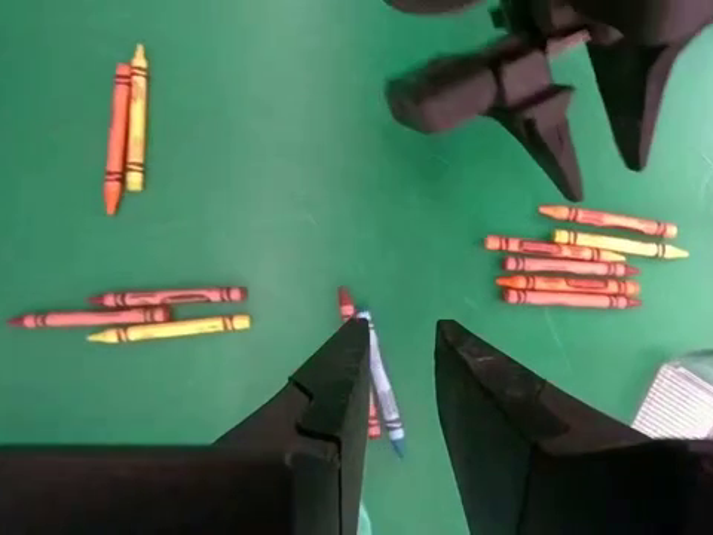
point (574, 344) depth estimate ... 0.30 m.
viewer distance to point (135, 306) ... 0.28 m.
point (199, 409) / point (354, 204) distance ... 0.15 m.
camera range to point (177, 305) ... 0.29 m.
